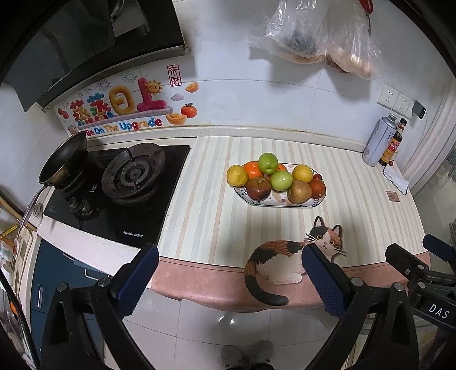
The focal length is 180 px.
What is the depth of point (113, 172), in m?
0.525
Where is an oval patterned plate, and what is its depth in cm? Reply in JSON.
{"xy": [285, 204], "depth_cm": 45.7}
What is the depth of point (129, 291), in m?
0.067
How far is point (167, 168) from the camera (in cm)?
56.5
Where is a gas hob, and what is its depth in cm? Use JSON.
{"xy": [133, 173], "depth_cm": 54.0}
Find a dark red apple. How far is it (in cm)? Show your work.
Position in the image: (258, 188)
Edge pixels: (247, 192), (271, 186)
Size in the image = sqrt((271 - 247)**2 + (192 - 186)**2) = 25 px
True size ~ 6.3 cm
Depth = focal length * true size / size in the image = 180 * 6.3 / 25 = 45.4 cm
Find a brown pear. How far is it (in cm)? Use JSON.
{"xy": [299, 192], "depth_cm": 41.5}
